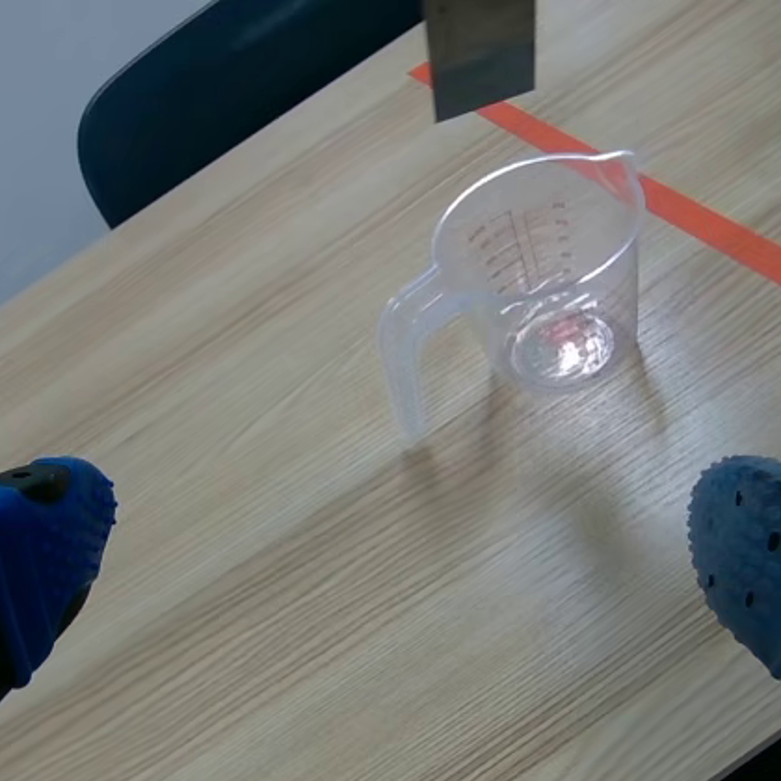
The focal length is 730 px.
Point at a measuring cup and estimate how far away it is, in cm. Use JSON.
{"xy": [534, 246], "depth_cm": 37.1}
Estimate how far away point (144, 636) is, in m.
0.38
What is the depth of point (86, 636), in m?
0.40
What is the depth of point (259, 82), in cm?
66.8
